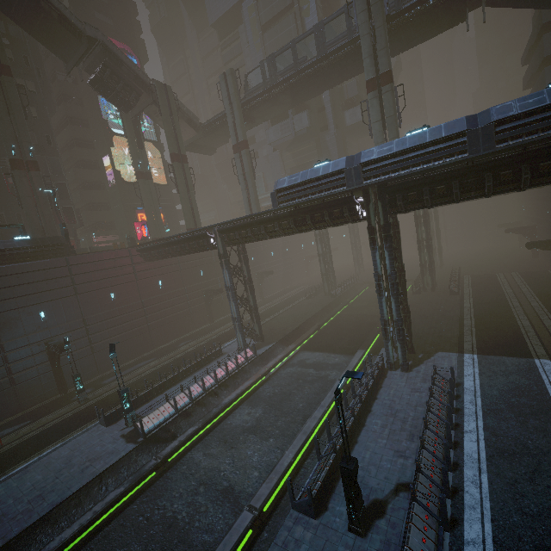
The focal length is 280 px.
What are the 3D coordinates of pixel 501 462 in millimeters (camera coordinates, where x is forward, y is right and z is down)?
(10617, 8709, 7216)

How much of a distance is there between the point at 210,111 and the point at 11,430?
70.4m

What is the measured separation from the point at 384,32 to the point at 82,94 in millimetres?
41503

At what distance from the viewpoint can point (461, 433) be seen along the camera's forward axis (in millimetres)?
12328

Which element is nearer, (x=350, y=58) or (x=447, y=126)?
(x=447, y=126)

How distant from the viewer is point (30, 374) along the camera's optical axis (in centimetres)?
2317

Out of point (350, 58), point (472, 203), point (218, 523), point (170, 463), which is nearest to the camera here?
point (218, 523)

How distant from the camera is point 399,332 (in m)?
17.6

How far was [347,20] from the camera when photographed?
85.8 feet

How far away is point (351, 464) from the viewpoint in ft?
29.0

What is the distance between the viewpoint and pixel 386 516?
9461mm

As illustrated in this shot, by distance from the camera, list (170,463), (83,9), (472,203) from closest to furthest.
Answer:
(170,463) < (83,9) < (472,203)

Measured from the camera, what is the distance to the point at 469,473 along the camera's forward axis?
10.4 metres

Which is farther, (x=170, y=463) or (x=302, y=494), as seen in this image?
(x=170, y=463)

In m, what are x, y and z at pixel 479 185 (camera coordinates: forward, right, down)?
(13.95, 10.31, -4.56)

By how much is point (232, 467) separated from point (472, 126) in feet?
67.2

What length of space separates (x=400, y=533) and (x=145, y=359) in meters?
27.3

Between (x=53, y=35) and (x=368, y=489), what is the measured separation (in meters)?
43.8

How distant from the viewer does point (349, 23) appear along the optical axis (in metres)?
26.1

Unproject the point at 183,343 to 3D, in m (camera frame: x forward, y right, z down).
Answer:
(32.53, -10.83, 7.98)

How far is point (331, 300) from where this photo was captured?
3900cm

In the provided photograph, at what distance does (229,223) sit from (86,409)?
715 inches

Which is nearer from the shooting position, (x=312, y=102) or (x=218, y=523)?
(x=218, y=523)
